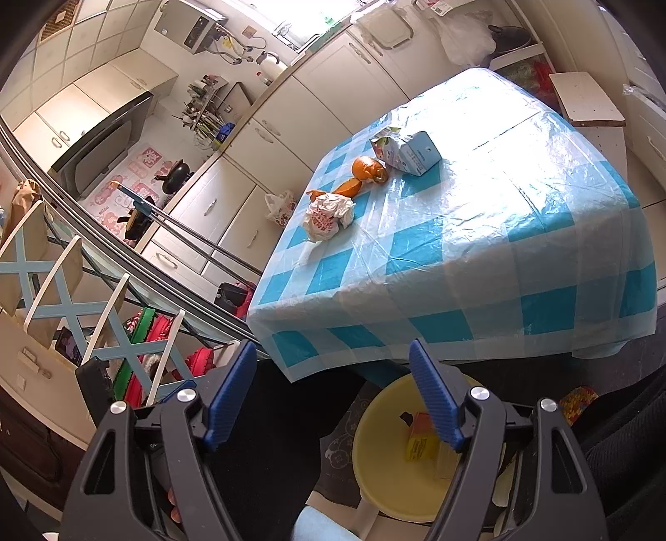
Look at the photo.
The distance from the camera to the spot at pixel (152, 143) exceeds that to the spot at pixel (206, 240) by 26.7 inches.
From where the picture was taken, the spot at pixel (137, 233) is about 46.4 inches away.
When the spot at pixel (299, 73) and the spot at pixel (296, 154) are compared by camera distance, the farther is the spot at pixel (296, 154).
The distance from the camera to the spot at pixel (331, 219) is 13.0 inches.
